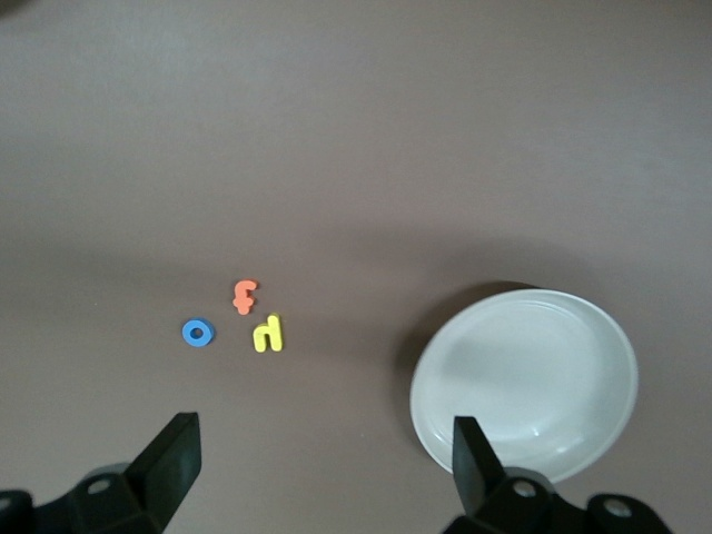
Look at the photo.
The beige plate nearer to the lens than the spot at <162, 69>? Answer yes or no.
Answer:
No
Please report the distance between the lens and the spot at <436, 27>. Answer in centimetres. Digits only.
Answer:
31.9
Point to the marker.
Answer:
Marker not visible
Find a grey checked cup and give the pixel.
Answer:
Not in view
